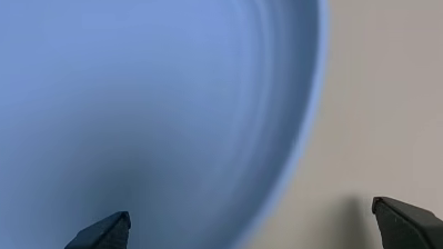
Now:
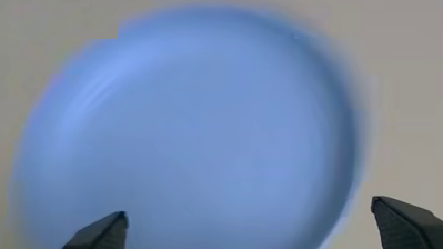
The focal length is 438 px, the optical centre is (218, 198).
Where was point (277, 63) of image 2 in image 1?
out of view
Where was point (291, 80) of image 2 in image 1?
out of view
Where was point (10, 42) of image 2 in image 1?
out of view
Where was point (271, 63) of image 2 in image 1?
out of view
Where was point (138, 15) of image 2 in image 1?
out of view
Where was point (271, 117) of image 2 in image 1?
out of view
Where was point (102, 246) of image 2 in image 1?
on the gripper
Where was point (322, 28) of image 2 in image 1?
out of view
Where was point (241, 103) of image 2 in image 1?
out of view
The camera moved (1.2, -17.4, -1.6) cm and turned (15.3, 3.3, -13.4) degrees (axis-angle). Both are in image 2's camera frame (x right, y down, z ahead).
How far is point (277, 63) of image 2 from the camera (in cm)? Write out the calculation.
Match in image 1: out of view, so can't triangulate
Depth ~ 27.6 cm
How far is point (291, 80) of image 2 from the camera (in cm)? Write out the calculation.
Match in image 1: out of view, so can't triangulate
Depth ~ 27.2 cm
